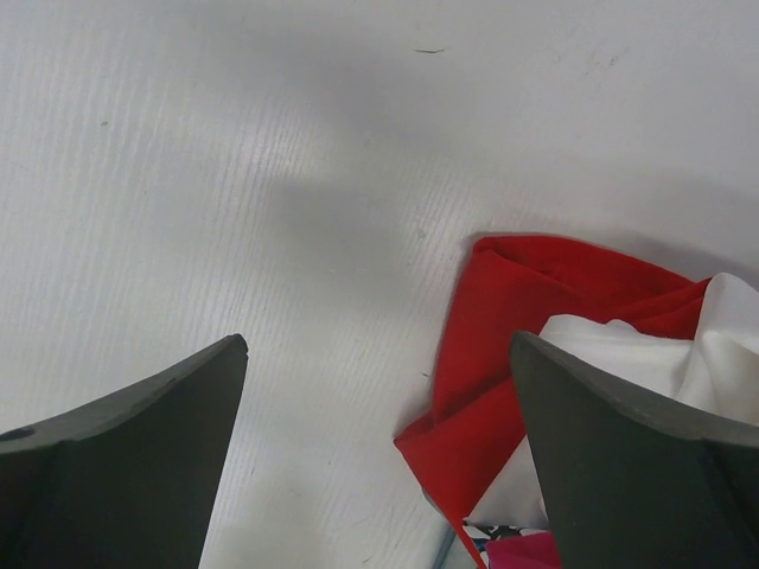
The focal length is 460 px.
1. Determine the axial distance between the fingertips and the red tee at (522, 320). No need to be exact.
0.06 m
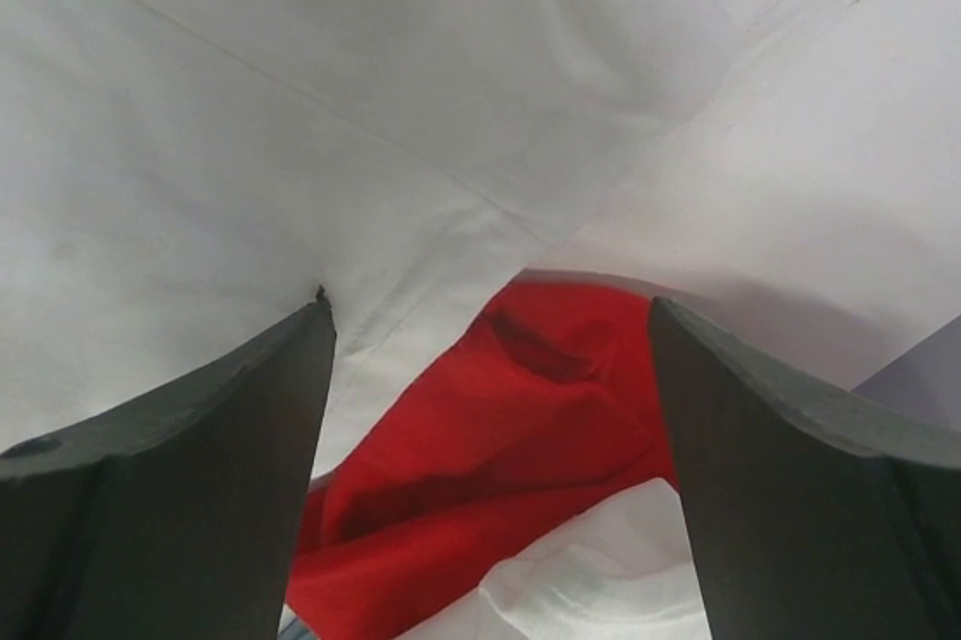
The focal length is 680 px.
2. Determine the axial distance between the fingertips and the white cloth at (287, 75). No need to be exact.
0.02 m
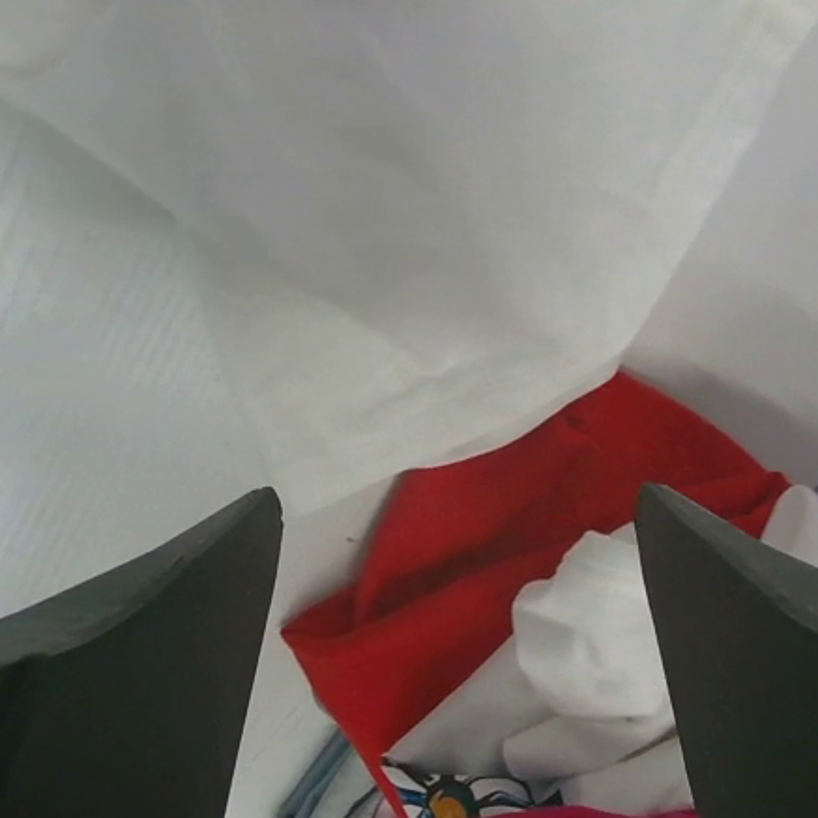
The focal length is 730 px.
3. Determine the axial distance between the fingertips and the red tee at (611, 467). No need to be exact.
0.07 m
